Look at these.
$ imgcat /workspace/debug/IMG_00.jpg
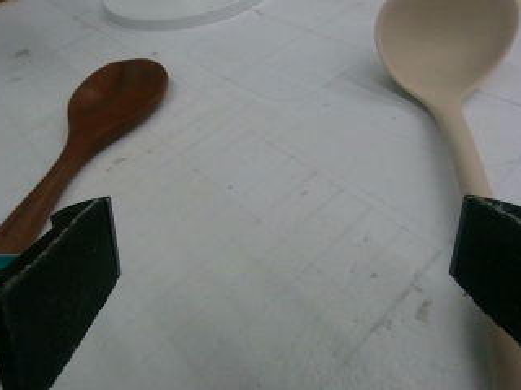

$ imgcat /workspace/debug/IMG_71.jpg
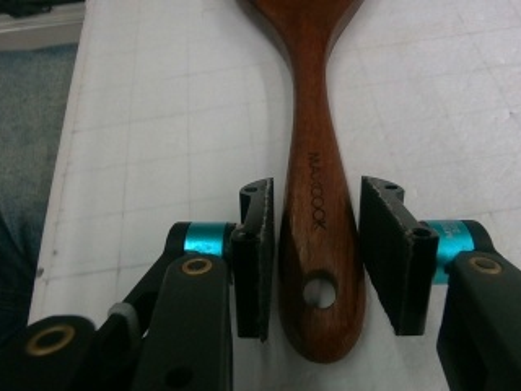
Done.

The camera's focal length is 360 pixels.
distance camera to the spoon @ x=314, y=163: 96 mm.
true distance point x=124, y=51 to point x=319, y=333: 147 mm.
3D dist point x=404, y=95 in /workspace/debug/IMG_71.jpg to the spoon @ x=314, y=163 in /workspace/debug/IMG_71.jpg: 62 mm.
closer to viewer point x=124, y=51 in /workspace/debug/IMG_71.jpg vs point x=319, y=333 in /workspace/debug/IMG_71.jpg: Point x=319, y=333 in /workspace/debug/IMG_71.jpg.
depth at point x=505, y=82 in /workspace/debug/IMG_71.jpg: 129 mm.
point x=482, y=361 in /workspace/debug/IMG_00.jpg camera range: 141 mm.
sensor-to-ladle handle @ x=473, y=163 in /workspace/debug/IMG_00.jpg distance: 186 mm.
